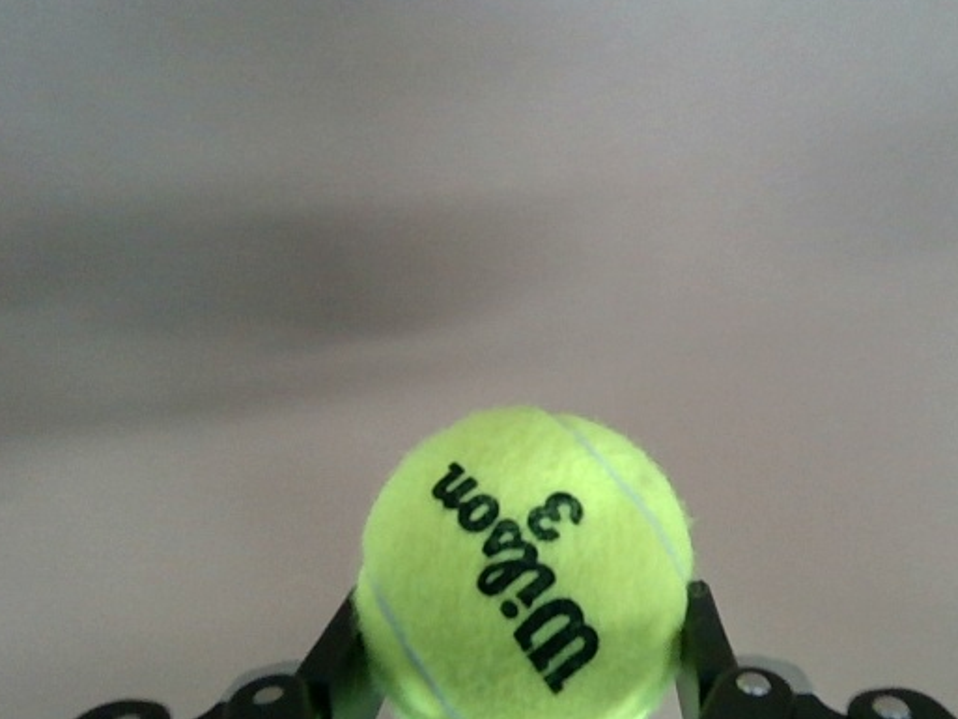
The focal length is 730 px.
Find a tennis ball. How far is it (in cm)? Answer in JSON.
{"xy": [529, 559], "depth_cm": 11.8}
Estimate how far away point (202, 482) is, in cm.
40.2
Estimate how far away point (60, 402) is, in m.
0.365
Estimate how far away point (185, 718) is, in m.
0.518
